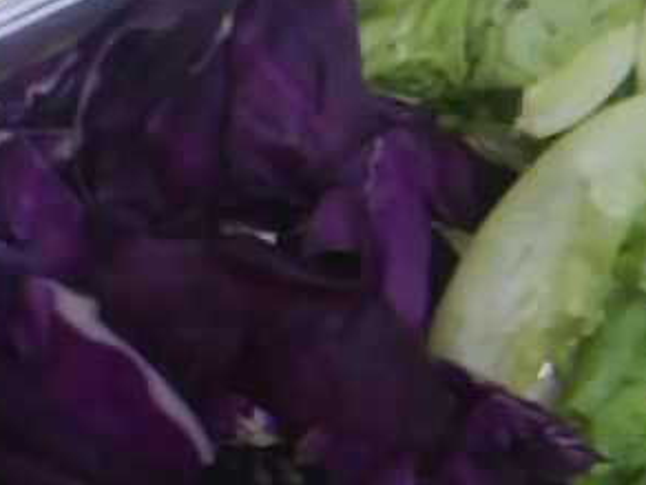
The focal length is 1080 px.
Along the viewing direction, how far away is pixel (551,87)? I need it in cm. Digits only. 17.1
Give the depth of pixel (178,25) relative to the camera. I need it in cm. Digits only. 15.7
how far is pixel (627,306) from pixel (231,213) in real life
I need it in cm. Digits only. 7.2
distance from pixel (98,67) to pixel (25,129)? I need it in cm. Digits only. 2.2
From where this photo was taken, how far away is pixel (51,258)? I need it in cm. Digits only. 17.1
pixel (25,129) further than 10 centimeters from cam yes
